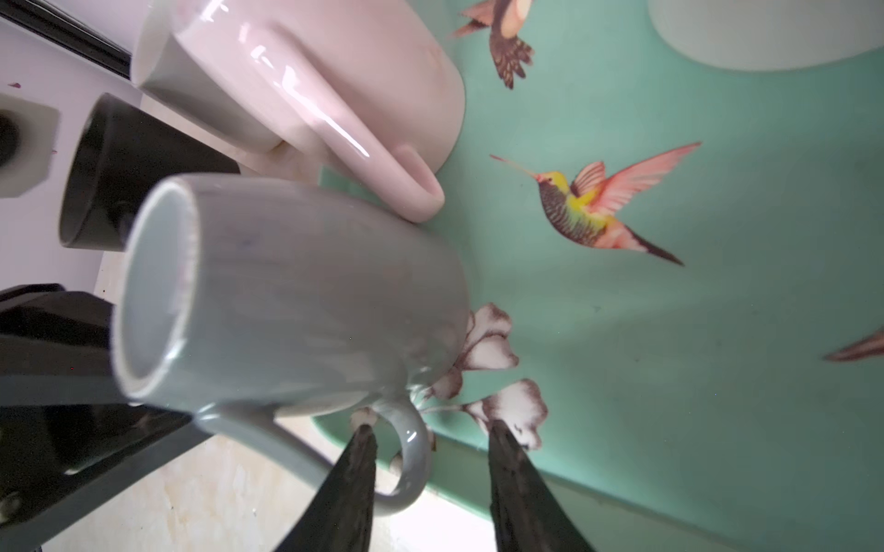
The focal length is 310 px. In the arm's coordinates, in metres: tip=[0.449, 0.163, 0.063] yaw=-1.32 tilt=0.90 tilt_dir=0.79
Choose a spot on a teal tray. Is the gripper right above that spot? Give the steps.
Teal tray: at (707, 420)
Where the gripper would land: (482, 415)
Offset right in the picture: about 0.074 m
Offset up in the picture: about 0.005 m
Picture right, in the arm's axes = (cos(yaw), sin(yaw)) = (cos(-1.32), sin(-1.32)) = (0.248, -0.969)
Picture up, in the arm's axes = (-sin(yaw), cos(yaw)) = (0.969, 0.248)
Move = offset right * picture right + offset up * picture up = 0.074 * (0.248, -0.969) + 0.005 * (0.969, 0.248) = (0.023, -0.070) m
Goal = tip + move = (0.449, 0.163) + (0.023, -0.070) = (0.472, 0.093) m
Length of the move = sqrt(0.023^2 + (-0.070)^2) = 0.074 m
Lined up (within 0.02 m)? 0.074 >= 0.02, so no
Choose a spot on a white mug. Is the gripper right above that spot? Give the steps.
White mug: at (167, 75)
Where the gripper would land: (482, 415)
Offset right in the picture: about -0.162 m
Offset up in the picture: about 0.180 m
Picture right, in the arm's axes = (cos(yaw), sin(yaw)) = (cos(-1.32), sin(-1.32)) = (0.248, -0.969)
Picture up, in the arm's axes = (-sin(yaw), cos(yaw)) = (0.969, 0.248)
Move = offset right * picture right + offset up * picture up = -0.162 * (0.248, -0.969) + 0.180 * (0.969, 0.248) = (0.134, 0.202) m
Goal = tip + move = (0.449, 0.163) + (0.134, 0.202) = (0.583, 0.365) m
Length of the move = sqrt(0.134^2 + 0.202^2) = 0.242 m
Lined up (within 0.02 m)? 0.242 >= 0.02, so no
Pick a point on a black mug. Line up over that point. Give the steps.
Black mug: at (133, 150)
Where the gripper would land: (482, 415)
Offset right in the picture: about -0.156 m
Offset up in the picture: about 0.124 m
Picture right, in the arm's axes = (cos(yaw), sin(yaw)) = (cos(-1.32), sin(-1.32)) = (0.248, -0.969)
Picture up, in the arm's axes = (-sin(yaw), cos(yaw)) = (0.969, 0.248)
Move = offset right * picture right + offset up * picture up = -0.156 * (0.248, -0.969) + 0.124 * (0.969, 0.248) = (0.081, 0.182) m
Goal = tip + move = (0.449, 0.163) + (0.081, 0.182) = (0.530, 0.345) m
Length of the move = sqrt(0.081^2 + 0.182^2) = 0.199 m
Lined up already (within 0.02 m)? 0.199 >= 0.02, so no
